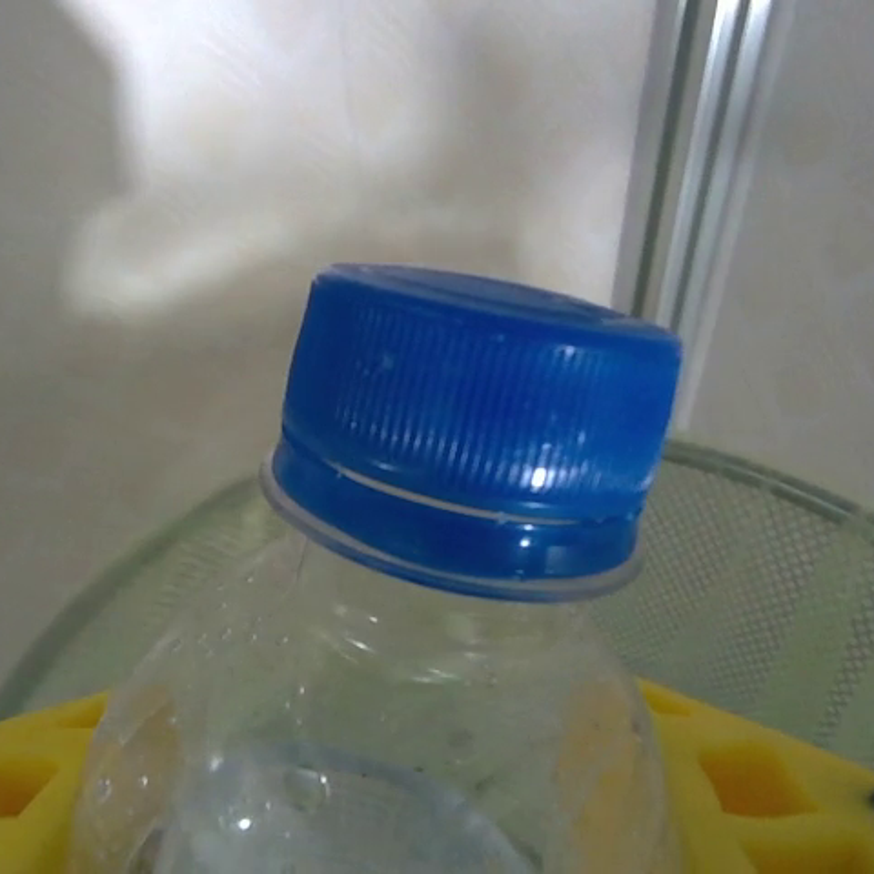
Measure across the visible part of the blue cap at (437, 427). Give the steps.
Actual size: about 4.1 cm
Edge pixels: (287, 393), (653, 476)
Size in pixels = sqrt((653 - 287)^2 + (476 - 393)^2) = 375 px
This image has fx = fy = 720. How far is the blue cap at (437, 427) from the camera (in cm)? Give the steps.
Distance = focal length * actual size / size in pixels = 720 * 4.1 / 375 = 7.9 cm
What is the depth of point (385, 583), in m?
0.079
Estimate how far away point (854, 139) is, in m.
0.287
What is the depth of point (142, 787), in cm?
6.9
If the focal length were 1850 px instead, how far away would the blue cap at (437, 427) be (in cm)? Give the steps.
Distance = focal length * actual size / size in pixels = 1850 * 4.1 / 375 = 20.2 cm
